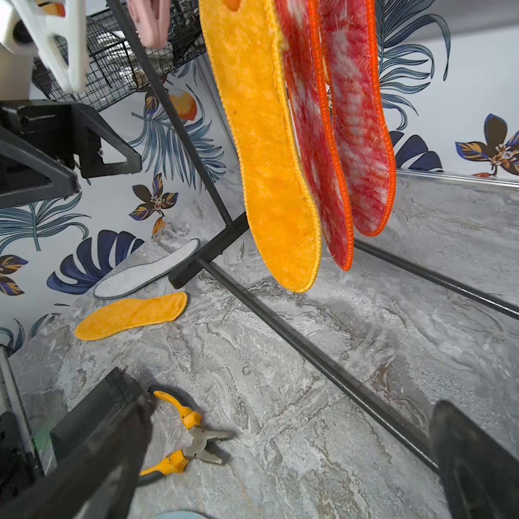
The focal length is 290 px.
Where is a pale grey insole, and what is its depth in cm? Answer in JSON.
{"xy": [148, 270], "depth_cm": 63.2}
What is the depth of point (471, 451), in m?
0.08
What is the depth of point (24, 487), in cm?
37.5
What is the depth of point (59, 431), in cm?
37.3
